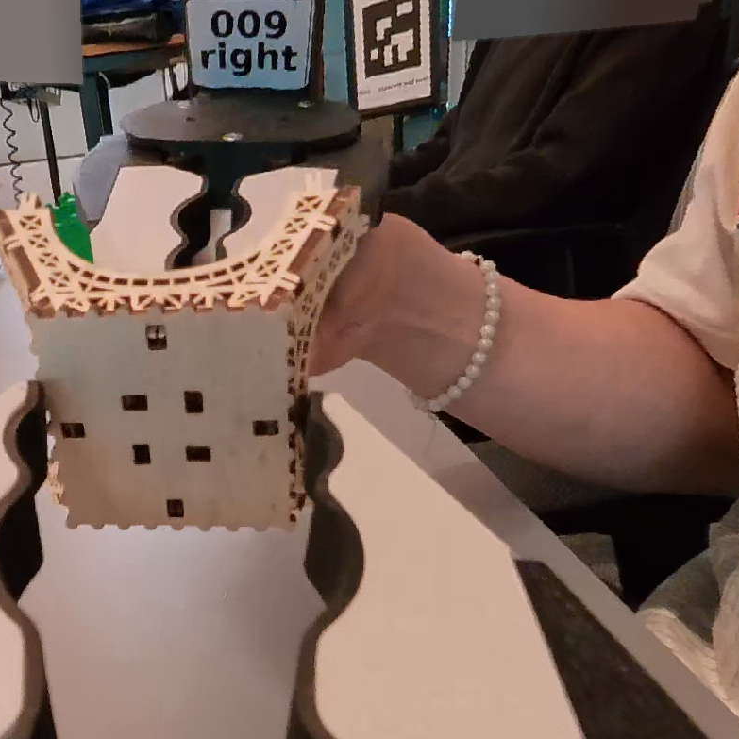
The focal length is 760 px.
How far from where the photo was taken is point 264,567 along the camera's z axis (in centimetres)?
33.7

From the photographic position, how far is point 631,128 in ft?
3.55

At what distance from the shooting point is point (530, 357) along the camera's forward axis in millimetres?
380

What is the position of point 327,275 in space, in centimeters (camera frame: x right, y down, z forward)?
(-1.0, -1.6, 14.7)

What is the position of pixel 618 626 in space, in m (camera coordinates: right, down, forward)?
(0.086, 0.098, 0.304)

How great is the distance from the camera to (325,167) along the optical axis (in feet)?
0.76

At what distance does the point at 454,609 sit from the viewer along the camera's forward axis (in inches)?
3.48

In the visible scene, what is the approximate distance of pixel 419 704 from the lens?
75mm

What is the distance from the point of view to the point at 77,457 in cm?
13.5

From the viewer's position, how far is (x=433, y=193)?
3.684 feet

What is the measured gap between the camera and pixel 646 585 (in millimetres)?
484
